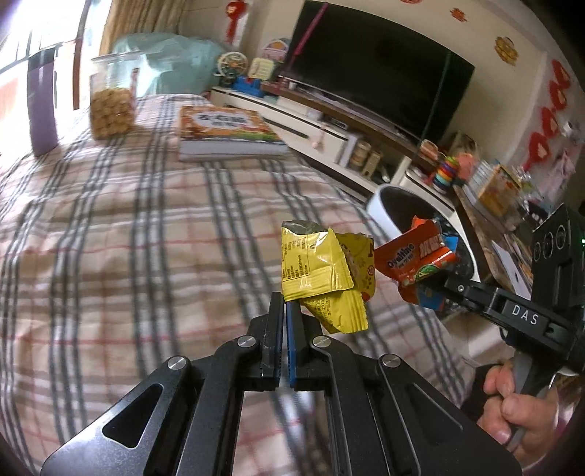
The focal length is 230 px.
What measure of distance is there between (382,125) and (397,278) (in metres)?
1.454

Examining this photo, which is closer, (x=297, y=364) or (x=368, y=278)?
(x=297, y=364)

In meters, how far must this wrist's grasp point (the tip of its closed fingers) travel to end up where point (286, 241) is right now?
0.036

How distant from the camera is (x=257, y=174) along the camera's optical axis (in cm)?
26.6

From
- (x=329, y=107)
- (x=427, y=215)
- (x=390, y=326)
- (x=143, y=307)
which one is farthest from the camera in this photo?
(x=329, y=107)

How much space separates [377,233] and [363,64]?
1462 millimetres

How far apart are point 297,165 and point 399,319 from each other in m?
0.241

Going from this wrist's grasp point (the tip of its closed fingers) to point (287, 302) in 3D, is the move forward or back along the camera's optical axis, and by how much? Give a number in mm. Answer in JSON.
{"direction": "back", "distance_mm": 25}

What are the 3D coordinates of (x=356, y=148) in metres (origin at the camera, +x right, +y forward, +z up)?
(0.473, 1.289, 0.586)

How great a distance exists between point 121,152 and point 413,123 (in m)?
1.494

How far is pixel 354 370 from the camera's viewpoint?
0.061m

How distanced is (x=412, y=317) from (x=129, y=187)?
32.1cm

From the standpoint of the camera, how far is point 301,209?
0.240 metres

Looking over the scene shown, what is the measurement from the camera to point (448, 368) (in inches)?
5.93

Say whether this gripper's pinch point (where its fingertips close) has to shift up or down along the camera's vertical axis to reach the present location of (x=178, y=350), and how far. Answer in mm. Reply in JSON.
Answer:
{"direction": "down", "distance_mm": 36}

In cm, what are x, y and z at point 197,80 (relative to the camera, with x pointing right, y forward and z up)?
(-65.2, 133.8, 125.0)

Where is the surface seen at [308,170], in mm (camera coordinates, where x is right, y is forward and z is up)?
(39, 312, 102)

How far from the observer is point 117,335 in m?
0.113

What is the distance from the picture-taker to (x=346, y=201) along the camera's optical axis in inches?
10.65

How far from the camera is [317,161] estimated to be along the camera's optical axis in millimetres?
1431

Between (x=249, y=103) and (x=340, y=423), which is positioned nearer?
(x=340, y=423)

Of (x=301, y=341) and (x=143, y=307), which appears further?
(x=143, y=307)

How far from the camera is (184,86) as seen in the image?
4.223 ft

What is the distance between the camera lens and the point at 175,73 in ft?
3.804

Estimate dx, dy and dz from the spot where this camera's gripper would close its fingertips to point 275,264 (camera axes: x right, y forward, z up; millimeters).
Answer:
(-5, 63, 15)

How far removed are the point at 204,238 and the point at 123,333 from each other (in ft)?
0.343

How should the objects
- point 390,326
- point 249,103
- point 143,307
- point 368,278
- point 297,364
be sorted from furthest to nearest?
point 249,103 > point 390,326 > point 143,307 > point 368,278 > point 297,364
